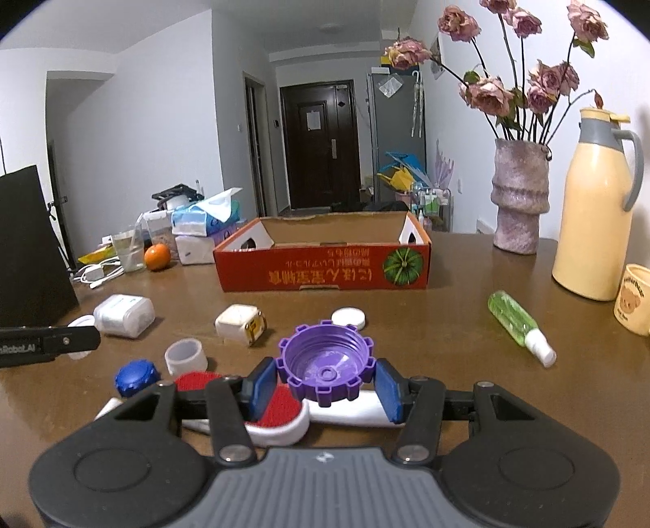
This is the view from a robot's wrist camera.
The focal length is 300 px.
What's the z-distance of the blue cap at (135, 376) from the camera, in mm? 265 millimeters.
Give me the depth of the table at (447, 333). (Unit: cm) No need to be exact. 33 centimeters.
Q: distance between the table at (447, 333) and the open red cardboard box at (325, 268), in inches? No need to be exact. 8 inches.
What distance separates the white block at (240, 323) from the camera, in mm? 324 millimeters.
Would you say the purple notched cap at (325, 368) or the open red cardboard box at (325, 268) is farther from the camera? The open red cardboard box.
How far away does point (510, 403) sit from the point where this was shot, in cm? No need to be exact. 7 centimeters.
